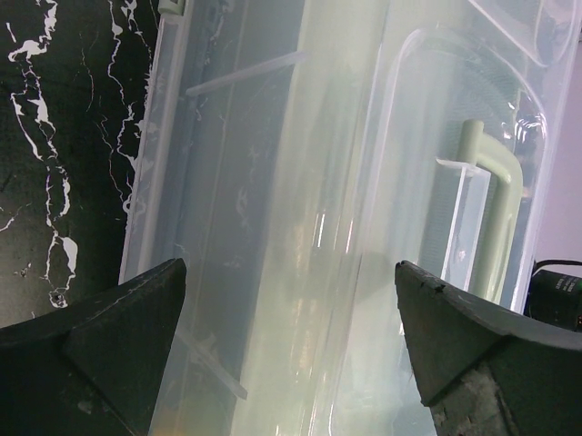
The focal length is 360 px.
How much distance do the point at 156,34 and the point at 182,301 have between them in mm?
226

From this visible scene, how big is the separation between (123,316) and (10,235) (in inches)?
8.07

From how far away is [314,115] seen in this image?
14.4 cm

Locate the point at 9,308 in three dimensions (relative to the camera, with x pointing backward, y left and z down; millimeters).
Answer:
(-243, 196, 60)

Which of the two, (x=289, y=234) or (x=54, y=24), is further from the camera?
(x=54, y=24)

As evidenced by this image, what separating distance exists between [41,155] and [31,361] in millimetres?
231

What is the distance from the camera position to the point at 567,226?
0.681m

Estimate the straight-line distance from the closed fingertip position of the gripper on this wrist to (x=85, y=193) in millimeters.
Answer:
191

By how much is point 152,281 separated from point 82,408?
1.73 inches

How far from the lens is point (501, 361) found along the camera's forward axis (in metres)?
0.072

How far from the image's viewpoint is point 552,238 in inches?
27.58

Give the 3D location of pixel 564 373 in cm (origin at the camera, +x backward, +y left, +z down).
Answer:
(-5.6, -4.3, 2.4)

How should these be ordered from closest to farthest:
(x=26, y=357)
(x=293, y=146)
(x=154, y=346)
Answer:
1. (x=26, y=357)
2. (x=154, y=346)
3. (x=293, y=146)

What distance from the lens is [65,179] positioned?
0.251 metres

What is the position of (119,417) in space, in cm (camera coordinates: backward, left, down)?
(-9.4, 4.6, 5.2)

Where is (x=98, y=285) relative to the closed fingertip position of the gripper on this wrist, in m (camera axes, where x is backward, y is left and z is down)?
(-0.124, 0.148, 0.031)

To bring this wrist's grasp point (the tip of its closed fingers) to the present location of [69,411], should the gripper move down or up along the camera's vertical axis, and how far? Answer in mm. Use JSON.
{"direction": "down", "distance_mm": 20}

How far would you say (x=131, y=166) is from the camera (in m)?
0.276

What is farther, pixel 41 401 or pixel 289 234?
pixel 289 234

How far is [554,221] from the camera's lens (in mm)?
696

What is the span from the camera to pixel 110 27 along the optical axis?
253 mm

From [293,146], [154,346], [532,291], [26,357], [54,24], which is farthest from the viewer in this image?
[532,291]

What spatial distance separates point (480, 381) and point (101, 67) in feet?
0.957

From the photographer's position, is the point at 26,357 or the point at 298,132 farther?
the point at 298,132

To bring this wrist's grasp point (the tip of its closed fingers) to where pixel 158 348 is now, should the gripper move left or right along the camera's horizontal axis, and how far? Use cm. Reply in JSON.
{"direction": "left", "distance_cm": 4.3}

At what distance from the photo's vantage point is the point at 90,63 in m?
0.250

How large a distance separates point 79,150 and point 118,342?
0.211 m
